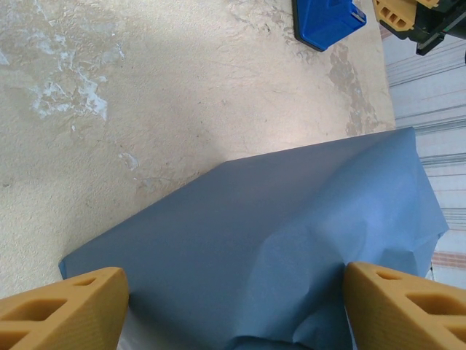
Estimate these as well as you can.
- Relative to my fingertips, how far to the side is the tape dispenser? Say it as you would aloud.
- eleven centimetres right
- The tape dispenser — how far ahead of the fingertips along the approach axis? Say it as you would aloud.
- thirty centimetres
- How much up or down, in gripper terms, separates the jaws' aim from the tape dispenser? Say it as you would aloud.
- nine centimetres up
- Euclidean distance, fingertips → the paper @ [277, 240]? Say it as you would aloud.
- two centimetres
